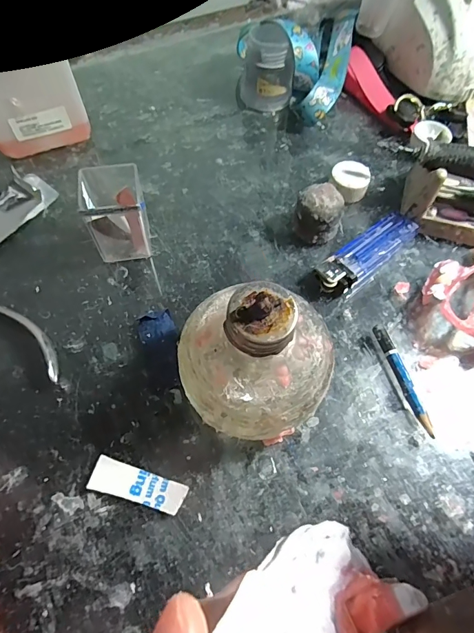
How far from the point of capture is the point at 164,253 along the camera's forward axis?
0.887 ft

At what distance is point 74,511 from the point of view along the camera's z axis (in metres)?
0.192

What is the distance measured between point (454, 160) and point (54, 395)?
0.919 ft

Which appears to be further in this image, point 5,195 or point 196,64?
point 196,64

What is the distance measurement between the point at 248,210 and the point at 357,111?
0.504ft

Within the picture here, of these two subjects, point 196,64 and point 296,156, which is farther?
point 196,64

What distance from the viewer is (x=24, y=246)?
271mm

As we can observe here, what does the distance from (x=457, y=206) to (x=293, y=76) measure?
166mm

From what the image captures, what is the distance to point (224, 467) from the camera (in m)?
0.203

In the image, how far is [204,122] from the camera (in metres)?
0.340

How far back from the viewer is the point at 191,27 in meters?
0.414

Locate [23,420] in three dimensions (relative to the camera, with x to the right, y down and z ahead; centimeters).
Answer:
(-11.3, 5.5, 21.2)

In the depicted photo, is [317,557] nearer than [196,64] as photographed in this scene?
Yes

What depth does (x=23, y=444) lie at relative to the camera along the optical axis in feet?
0.679

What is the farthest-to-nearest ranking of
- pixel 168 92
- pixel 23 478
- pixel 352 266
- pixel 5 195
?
pixel 168 92, pixel 5 195, pixel 352 266, pixel 23 478

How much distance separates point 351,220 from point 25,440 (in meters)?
0.247

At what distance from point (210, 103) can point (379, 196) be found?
17.0 cm

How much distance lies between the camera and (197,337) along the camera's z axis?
0.189 meters

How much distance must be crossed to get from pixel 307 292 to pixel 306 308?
6.0cm

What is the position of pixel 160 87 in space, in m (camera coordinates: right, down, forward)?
(-0.068, -0.206, 0.359)

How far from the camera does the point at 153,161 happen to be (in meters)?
0.314

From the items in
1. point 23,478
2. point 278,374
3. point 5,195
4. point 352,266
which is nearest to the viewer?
point 278,374

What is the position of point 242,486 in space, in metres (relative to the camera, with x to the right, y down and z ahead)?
(0.003, 0.085, 0.199)
